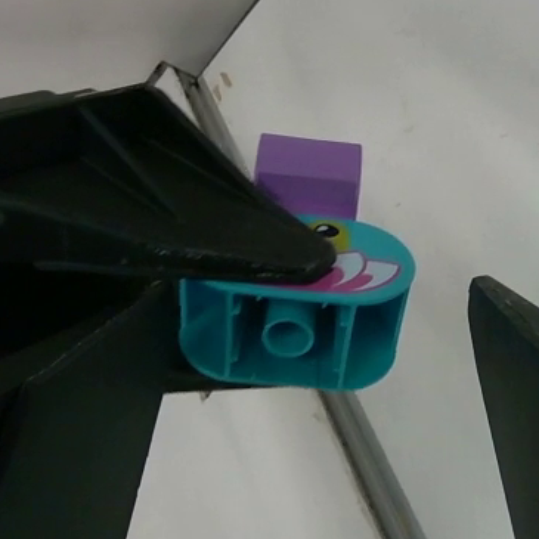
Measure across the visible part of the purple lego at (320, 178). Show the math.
Actual size ≈ 3.2 cm
Edges: (254, 171), (361, 183)
Size in the image = √((361 - 254)² + (183 - 171)²) = 108 px
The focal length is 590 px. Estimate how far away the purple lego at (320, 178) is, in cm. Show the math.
Distance = focal length × actual size / size in the image = 590 × 3.2 / 108 = 17.5 cm
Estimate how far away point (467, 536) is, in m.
0.381
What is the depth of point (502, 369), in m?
0.119
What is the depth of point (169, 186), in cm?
15.8
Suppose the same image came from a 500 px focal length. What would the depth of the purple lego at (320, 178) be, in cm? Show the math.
Distance = focal length × actual size / size in the image = 500 × 3.2 / 108 = 14.8 cm
